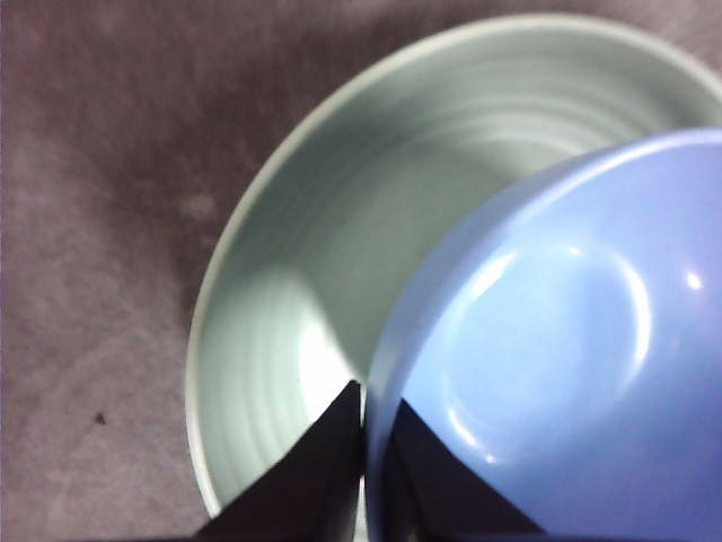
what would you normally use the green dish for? it's normally used for holding or serving food.
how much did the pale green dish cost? can't tell from the photo
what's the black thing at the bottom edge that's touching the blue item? it looks like the gripper's fingers.
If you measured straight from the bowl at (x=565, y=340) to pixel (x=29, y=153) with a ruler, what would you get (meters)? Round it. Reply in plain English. 0.17 m or so.
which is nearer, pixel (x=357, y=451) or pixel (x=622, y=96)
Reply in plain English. Should be pixel (x=357, y=451).
